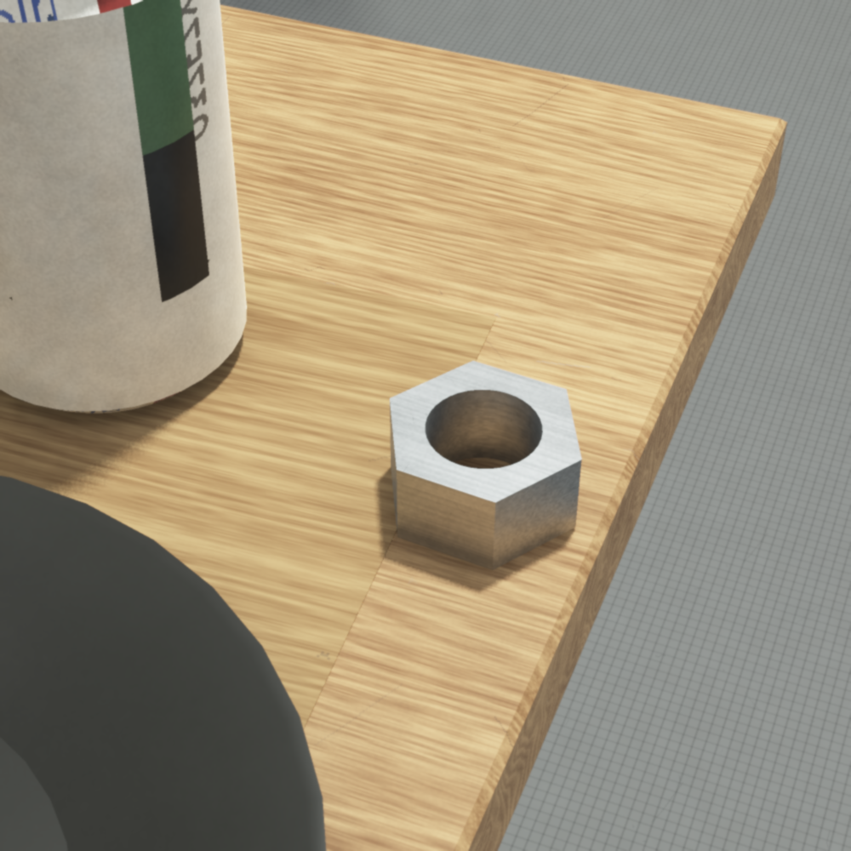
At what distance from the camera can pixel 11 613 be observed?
32.8 cm

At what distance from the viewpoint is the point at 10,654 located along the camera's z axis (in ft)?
1.063

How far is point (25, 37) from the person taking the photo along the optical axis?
31.6 cm

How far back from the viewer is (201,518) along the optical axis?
364 millimetres

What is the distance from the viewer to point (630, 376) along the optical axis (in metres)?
0.399

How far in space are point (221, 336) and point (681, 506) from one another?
1.350 m

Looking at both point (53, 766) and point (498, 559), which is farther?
point (498, 559)

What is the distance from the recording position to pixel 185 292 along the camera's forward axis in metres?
0.370

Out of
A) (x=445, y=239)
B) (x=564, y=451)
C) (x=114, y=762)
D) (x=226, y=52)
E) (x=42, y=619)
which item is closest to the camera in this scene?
(x=114, y=762)

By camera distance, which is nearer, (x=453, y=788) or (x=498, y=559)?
(x=453, y=788)

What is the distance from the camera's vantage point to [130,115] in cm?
33.4

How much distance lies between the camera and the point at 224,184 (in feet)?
1.210

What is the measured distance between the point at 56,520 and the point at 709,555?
1364 mm

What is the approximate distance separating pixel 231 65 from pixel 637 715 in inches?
43.07

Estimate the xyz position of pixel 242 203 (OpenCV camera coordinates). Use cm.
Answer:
(-4.9, -6.0, 45.2)

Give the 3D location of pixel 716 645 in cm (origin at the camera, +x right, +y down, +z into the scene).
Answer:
(27.1, 20.5, 156.5)

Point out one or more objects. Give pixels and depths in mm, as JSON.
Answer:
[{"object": "nut", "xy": [483, 499], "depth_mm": 340}]
